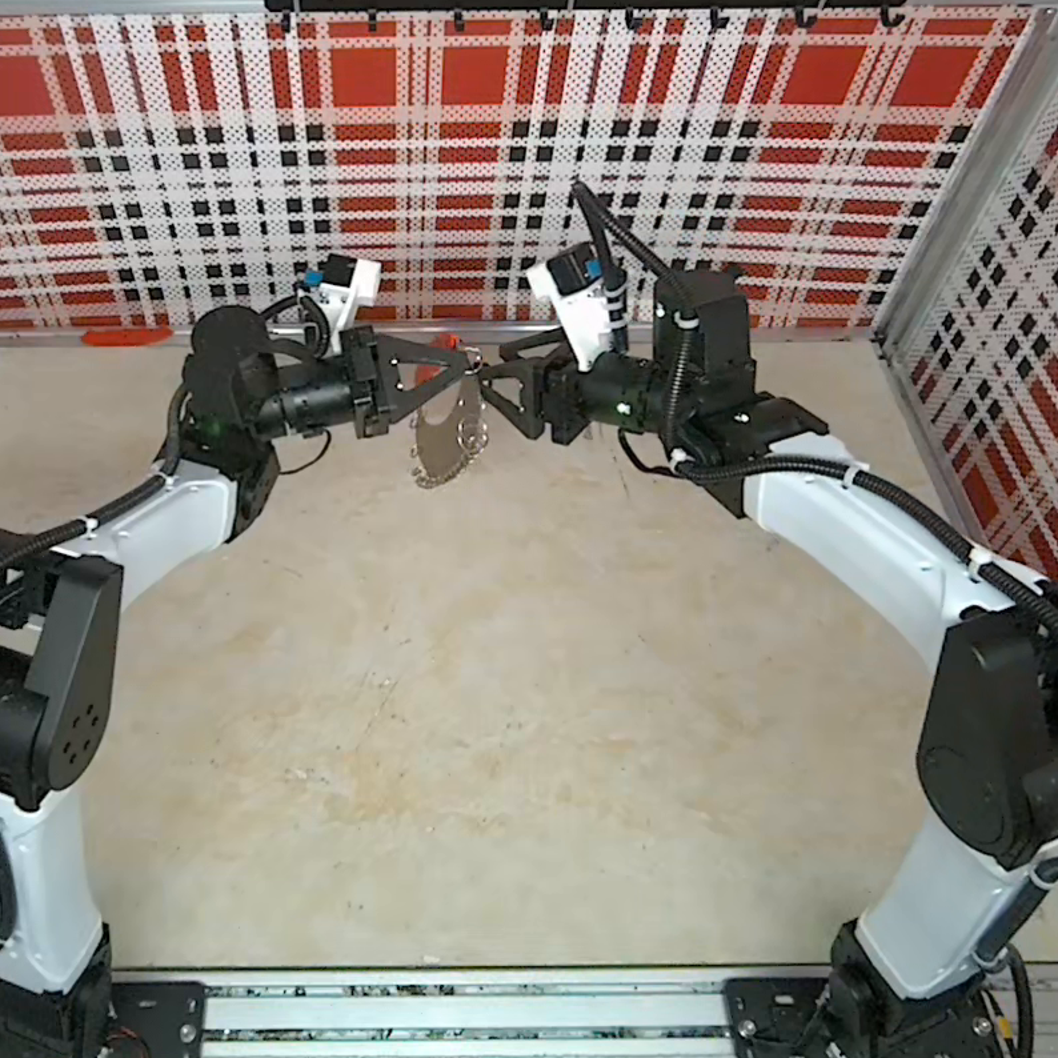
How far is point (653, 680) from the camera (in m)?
0.95
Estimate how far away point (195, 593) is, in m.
1.01
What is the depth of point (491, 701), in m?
0.93
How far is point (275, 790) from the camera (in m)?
0.88
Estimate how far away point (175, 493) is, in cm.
66.1
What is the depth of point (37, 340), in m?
1.29
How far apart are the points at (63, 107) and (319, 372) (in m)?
0.49
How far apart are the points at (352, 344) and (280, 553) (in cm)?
35.9
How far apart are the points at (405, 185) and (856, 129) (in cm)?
50.0
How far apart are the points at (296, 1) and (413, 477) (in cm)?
46.0
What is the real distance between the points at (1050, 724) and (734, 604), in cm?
50.7
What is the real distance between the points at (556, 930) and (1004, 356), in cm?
77.4
